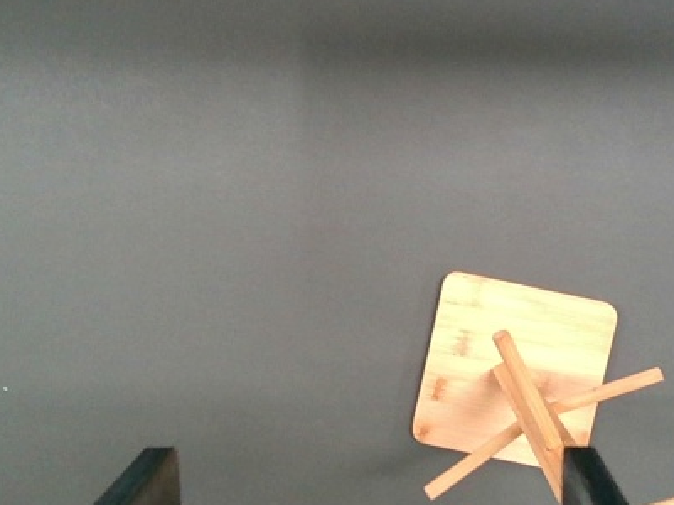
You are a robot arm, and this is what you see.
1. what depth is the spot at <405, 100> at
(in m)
It's 0.60 m away.
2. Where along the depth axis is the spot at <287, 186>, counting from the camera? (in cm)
Roughly 61 cm from the viewpoint.
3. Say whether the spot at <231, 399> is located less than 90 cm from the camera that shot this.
yes
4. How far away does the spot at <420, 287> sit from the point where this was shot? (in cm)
Around 60 cm.
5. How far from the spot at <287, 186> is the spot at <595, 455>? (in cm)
Estimated: 50 cm.
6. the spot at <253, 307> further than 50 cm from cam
yes
